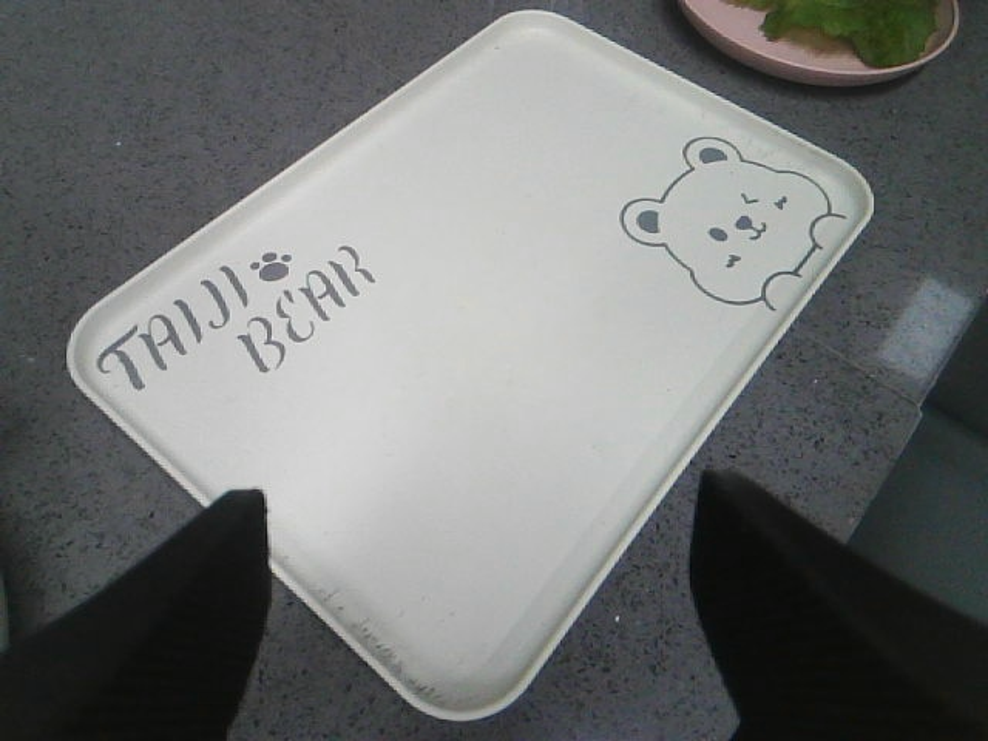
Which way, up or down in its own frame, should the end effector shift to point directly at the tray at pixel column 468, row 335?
It's down in the gripper's frame.
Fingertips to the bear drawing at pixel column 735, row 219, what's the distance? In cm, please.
36.0 cm.
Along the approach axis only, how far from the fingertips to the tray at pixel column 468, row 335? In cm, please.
Around 25.9 cm to go.
